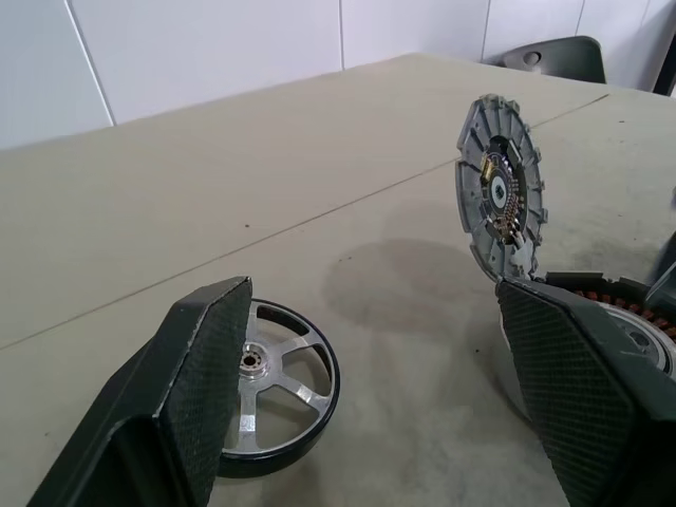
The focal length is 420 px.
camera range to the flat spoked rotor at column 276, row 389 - 0.197 m.
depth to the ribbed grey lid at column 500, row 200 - 0.198 m.
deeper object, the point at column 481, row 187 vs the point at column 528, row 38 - The point at column 528, row 38.
